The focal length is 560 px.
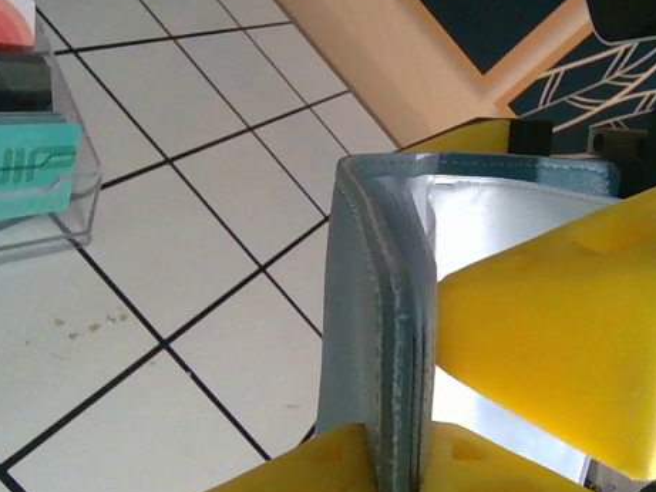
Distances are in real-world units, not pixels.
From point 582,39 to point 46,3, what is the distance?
48.9cm

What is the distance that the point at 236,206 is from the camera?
423mm

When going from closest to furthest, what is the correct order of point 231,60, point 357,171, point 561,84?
1. point 357,171
2. point 231,60
3. point 561,84

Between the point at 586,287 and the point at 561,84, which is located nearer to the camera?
the point at 586,287

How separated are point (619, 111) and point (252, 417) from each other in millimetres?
491

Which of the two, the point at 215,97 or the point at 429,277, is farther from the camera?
the point at 215,97

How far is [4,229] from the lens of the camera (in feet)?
0.993

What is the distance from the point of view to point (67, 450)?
266mm

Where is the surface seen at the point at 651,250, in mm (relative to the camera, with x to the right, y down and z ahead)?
(45, 1, 75)

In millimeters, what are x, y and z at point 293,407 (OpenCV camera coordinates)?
(-21, 102, 357)

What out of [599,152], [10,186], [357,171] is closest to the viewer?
[357,171]

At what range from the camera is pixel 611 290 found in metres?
0.075

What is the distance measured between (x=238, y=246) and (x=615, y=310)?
1.127 feet

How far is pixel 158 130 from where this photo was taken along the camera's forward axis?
0.416 m

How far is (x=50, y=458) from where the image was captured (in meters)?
0.260

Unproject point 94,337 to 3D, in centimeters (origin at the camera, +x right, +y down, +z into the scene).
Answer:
(-12.1, 4.8, 30.3)

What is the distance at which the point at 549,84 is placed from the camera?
595 mm

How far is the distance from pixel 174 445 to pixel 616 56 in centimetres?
54.7

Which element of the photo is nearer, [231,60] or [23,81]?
[23,81]

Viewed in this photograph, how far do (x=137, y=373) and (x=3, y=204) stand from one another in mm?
108

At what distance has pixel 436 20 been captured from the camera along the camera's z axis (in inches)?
24.57

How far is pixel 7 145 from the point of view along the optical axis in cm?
27.9

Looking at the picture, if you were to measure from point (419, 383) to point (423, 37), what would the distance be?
2.066ft
